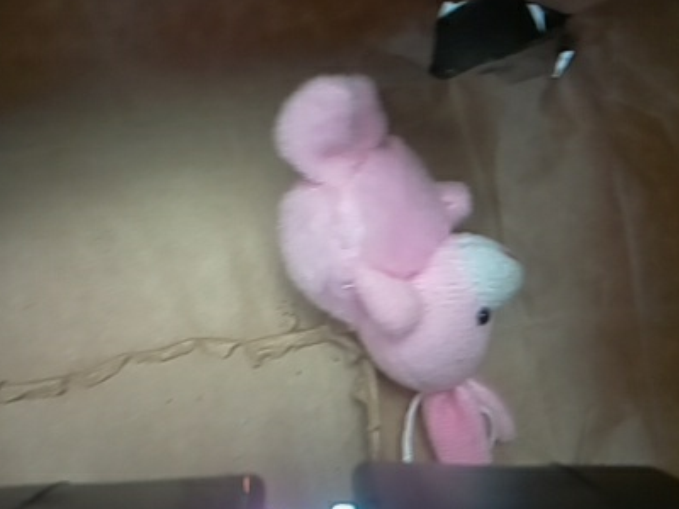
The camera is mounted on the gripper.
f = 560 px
Estimate depth: the pink bunny located at [394, 263]. No need to be exact. Tell me briefly.

Depth: 125 mm.

Farther one, pixel [177, 102] or pixel [377, 282]? Answer in a sentence.

My answer is pixel [177, 102].

What's the spatial distance between pixel [262, 457] and the pink bunny located at [394, 263]? No need to be exact. Tell me briefly.

Just about 64 mm.

Quick one: depth of pixel [65, 102]? No need to be exact. Answer in a sentence.

I'd estimate 144 mm.

Checking: how far is pixel [177, 102] from pixel [65, 102]? No need to be exact. Tell me briefly.

29 mm

Let me know the depth of pixel [262, 457]. No need to be exact. Answer in a sentence.

The camera is 144 mm from pixel [262, 457].

